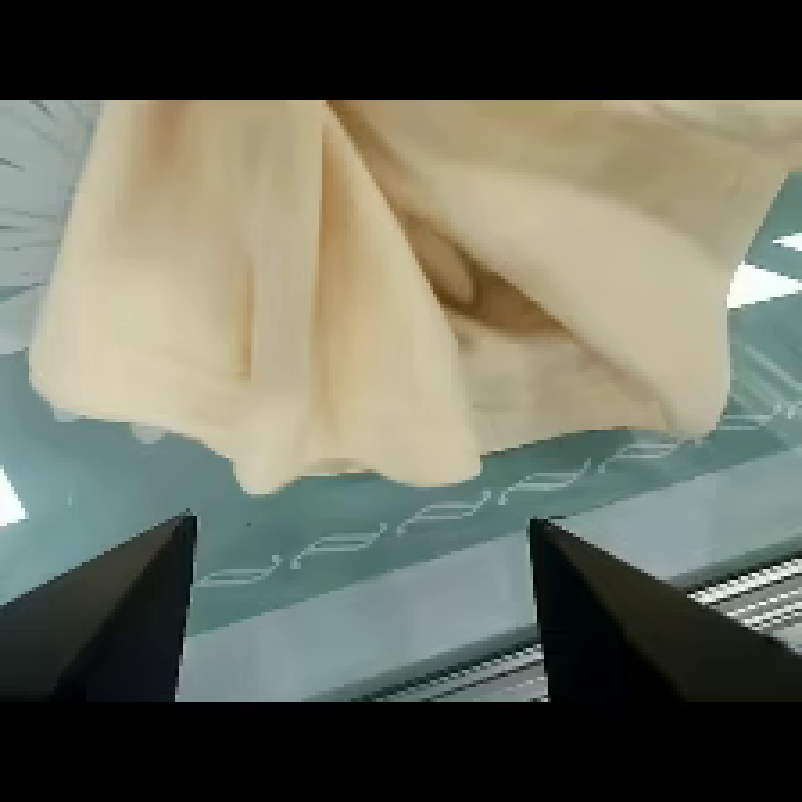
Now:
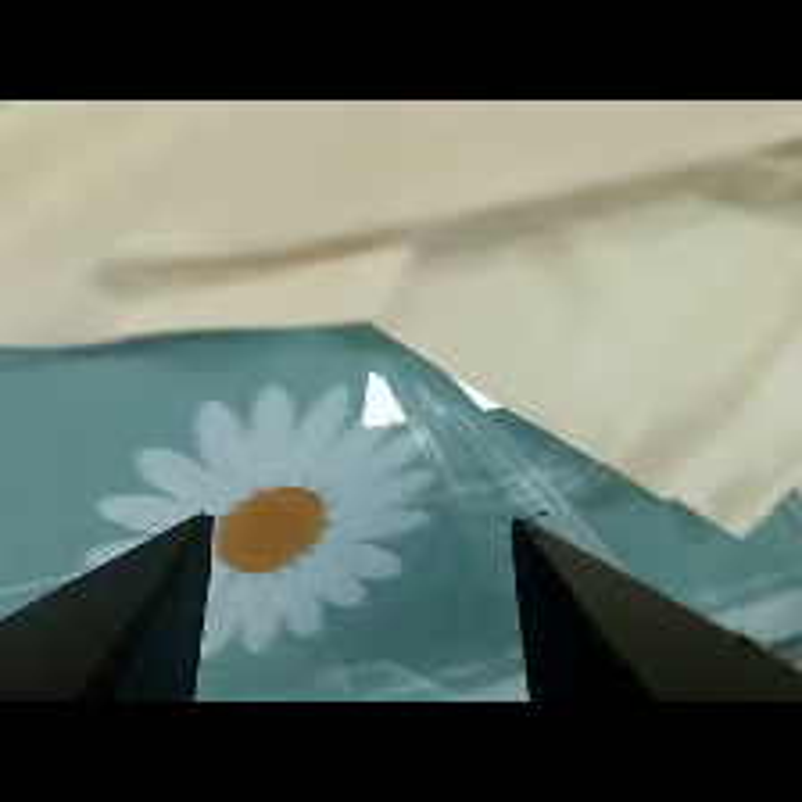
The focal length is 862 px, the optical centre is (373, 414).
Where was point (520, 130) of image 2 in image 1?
out of view
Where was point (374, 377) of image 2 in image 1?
out of view
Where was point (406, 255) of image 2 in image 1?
out of view
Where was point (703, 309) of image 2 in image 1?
out of view
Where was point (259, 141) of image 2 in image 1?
out of view
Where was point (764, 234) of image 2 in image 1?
out of view
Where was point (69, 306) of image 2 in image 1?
out of view
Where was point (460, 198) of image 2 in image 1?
out of view
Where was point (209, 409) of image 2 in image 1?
out of view
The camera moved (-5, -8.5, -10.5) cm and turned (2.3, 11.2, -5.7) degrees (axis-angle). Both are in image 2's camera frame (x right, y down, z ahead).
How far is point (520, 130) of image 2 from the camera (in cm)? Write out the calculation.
Same point in image 1: out of view, so can't triangulate
Estimated depth ≈ 24.8 cm
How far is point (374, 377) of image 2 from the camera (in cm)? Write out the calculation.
Same point in image 1: out of view, so can't triangulate
Estimated depth ≈ 27.3 cm
